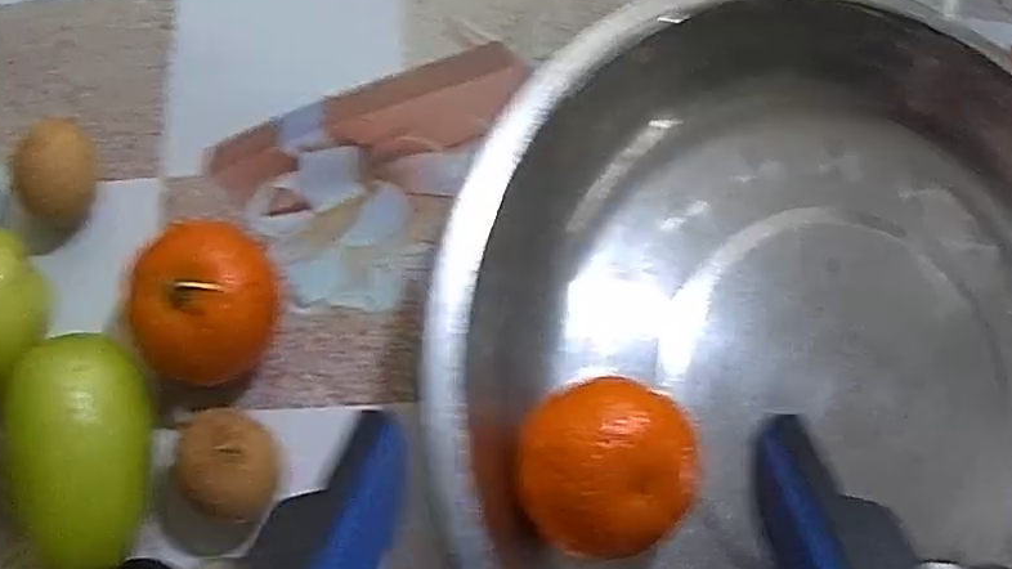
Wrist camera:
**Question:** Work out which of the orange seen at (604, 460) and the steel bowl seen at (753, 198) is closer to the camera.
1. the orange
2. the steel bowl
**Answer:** 1.

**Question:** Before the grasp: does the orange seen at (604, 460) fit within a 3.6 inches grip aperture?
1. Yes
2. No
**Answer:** 1.

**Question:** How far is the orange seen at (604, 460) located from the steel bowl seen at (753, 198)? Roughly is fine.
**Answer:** 4 inches

